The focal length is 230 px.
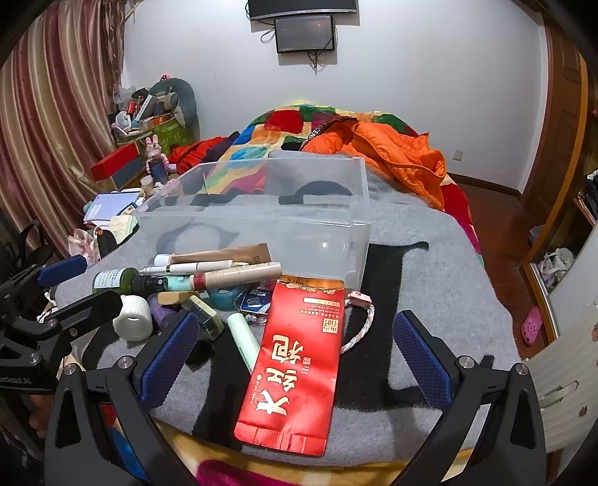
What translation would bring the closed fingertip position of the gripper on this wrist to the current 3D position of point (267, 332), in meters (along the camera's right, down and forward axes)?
(-0.020, 0.023, 0.025)

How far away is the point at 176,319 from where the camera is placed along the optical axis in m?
0.095

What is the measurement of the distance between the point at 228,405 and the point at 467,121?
212.6 cm

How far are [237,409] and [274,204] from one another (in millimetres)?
284

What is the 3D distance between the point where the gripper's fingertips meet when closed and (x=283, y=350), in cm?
3.7

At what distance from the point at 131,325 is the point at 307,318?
15.2cm

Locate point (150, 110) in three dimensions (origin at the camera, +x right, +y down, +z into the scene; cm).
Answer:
(-117.4, -112.1, 136.7)

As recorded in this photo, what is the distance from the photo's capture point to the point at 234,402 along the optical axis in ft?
0.433

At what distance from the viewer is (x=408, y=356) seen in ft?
0.281

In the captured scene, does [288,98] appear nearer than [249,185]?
No

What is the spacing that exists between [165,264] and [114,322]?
0.096m

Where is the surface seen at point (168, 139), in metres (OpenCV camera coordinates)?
(-0.966, -0.834, 1.437)

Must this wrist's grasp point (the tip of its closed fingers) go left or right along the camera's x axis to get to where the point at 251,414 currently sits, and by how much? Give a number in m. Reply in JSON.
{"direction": "left", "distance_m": 0.027}

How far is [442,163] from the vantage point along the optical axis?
455 mm

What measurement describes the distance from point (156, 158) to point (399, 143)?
1.137 metres

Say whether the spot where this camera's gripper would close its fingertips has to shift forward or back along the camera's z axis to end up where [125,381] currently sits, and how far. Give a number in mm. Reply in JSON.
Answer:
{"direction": "back", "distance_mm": 78}

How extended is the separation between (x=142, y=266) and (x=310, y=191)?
0.255m

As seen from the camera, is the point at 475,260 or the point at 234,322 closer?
the point at 234,322

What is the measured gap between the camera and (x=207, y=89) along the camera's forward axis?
1460 mm

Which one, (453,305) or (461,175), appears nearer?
(453,305)

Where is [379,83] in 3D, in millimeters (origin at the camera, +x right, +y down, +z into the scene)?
(610, -1186, 1267)

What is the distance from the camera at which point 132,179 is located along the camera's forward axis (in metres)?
1.030

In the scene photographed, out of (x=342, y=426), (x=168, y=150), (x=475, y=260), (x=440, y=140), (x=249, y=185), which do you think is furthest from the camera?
(x=440, y=140)

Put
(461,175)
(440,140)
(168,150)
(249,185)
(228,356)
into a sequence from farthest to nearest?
(461,175) > (440,140) > (168,150) > (249,185) > (228,356)

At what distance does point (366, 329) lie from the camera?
0.555ft

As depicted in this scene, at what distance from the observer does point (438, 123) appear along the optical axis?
134.9 centimetres

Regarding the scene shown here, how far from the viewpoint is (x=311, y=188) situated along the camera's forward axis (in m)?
0.321
